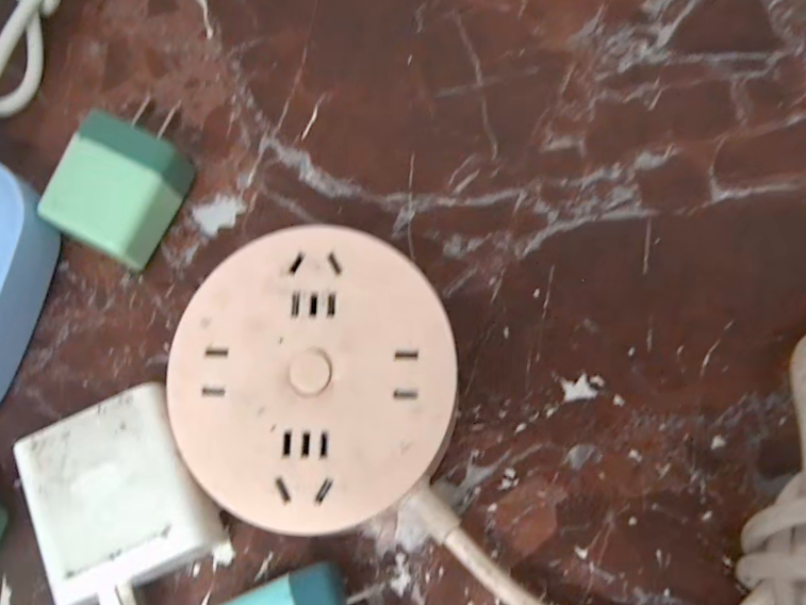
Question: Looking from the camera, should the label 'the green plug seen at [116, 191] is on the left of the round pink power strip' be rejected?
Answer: No

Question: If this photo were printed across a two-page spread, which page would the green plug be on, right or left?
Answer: Left

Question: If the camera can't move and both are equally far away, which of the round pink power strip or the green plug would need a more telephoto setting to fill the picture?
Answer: The green plug

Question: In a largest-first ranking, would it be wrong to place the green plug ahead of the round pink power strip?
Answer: Yes

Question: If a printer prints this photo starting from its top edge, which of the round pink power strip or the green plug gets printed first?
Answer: The green plug

